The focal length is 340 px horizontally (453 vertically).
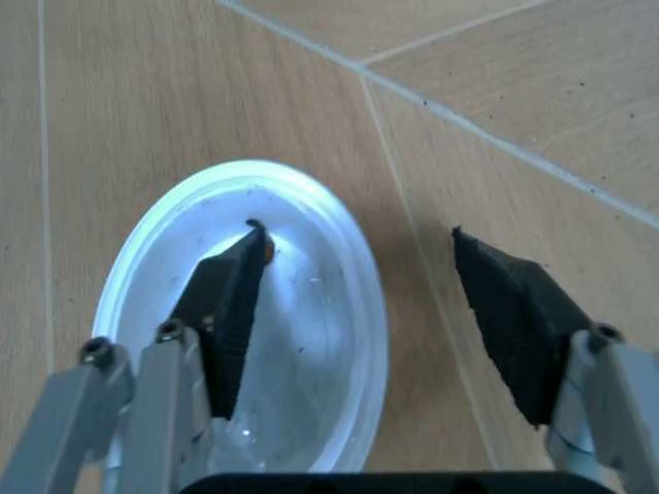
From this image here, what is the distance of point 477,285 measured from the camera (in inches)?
5.02

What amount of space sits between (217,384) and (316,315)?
2.80 inches

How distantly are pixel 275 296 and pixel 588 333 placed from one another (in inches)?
4.80

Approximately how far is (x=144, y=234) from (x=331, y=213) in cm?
8.3

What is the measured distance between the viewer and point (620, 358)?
74mm

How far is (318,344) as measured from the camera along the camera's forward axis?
0.157m

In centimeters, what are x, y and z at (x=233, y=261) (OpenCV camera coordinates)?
(-3.2, 0.3, 11.2)

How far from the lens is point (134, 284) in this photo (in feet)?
0.462

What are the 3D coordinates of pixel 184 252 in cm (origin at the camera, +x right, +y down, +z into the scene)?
(-6.5, 0.1, 15.1)

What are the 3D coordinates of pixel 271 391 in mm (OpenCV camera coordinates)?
(-27, 50, 158)

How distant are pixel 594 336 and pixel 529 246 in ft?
0.291

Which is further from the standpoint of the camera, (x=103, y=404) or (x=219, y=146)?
(x=219, y=146)

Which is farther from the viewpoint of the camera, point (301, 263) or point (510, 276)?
point (301, 263)

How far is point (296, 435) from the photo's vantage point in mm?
152

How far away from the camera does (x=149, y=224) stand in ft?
0.481

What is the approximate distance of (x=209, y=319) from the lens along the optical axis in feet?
0.301

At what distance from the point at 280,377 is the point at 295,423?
0.057 ft

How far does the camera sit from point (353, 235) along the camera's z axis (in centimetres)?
14.5

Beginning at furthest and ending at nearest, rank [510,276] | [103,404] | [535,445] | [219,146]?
[219,146] → [535,445] → [510,276] → [103,404]

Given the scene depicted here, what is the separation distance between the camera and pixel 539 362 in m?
0.093

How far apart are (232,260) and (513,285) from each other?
0.301 ft

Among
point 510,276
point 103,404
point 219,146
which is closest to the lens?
point 103,404

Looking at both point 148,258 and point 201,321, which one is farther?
point 148,258
